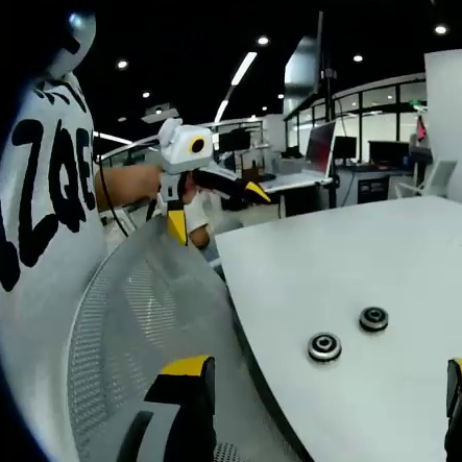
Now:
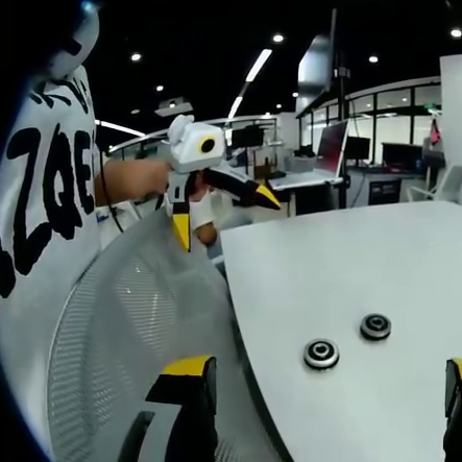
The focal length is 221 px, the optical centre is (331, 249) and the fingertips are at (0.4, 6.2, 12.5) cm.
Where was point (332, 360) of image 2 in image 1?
[335, 352]
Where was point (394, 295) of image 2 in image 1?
[389, 290]
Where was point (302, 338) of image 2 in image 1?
[306, 332]
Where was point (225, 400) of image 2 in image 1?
[226, 399]
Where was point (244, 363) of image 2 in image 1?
[248, 360]
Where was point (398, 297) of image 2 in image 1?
[394, 291]
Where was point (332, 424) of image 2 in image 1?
[338, 416]
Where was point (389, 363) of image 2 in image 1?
[388, 355]
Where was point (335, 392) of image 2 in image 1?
[338, 385]
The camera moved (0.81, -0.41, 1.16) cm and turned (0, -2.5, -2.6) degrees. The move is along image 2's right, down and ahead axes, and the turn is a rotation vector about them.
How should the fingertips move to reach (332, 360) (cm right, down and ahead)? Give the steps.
Match in image 1: (335, 352)
Lens distortion: too large to triangulate
Depth by eye ≈ 23.4 cm
Right of the camera ≈ 0.1 cm
Down from the camera ≈ 12.8 cm
From the fingertips = (right, down, depth) − fingertips = (0.1, 12.8, 23.4) − (0.4, 6.2, 12.5) = (-0.3, 6.6, 10.9) cm
Would the fingertips close on that exact spot? no
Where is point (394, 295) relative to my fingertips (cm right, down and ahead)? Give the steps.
Match in image 1: (389, 290)
Lens distortion: small
Corrected for the turn = (389, 290) rotated by (0, 2.5, 2.6) degrees = (397, 293)
Shift in x = 397 − 394 = 3 px, too small to triangulate
Depth by eye ≈ 35.8 cm
Right of the camera ≈ 10.6 cm
Down from the camera ≈ 7.7 cm
From the fingertips = (right, down, depth) − fingertips = (10.6, 7.7, 35.8) − (0.4, 6.2, 12.5) = (10.2, 1.5, 23.3) cm
Would the fingertips close on that exact spot? no
